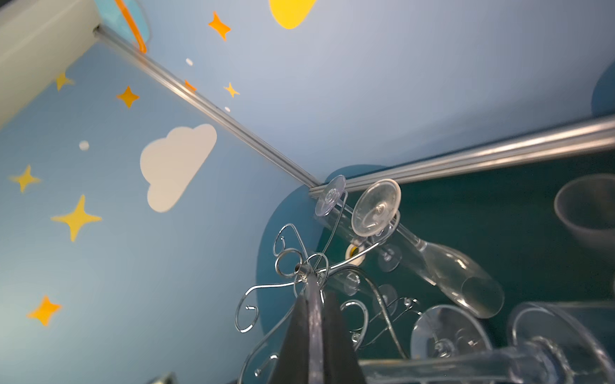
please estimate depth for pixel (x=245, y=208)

It's 88 centimetres away.

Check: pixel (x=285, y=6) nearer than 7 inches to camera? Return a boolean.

false

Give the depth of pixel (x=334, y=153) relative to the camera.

Pixel (x=334, y=153) sits about 77 centimetres away.

